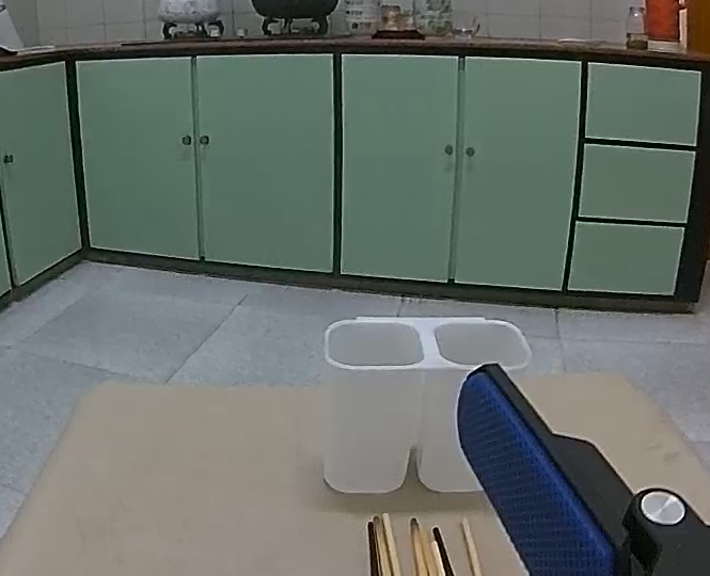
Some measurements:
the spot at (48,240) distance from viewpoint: 201.5cm
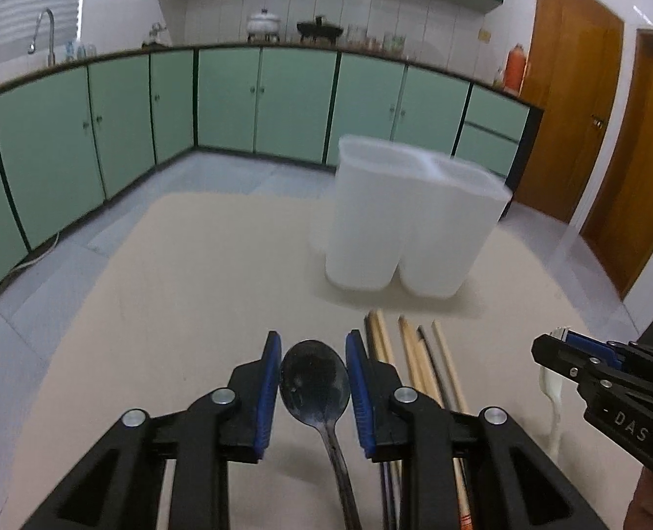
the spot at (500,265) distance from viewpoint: 34.6cm
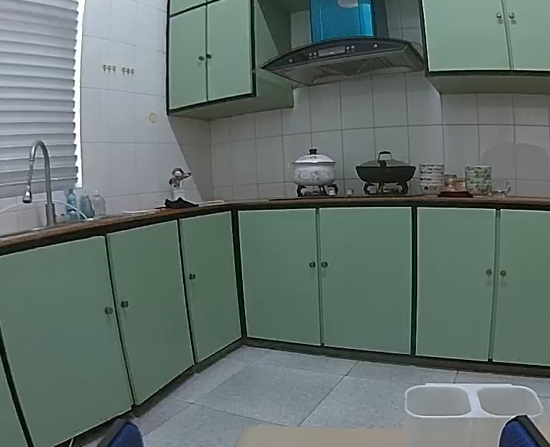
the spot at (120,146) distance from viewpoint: 231.8cm
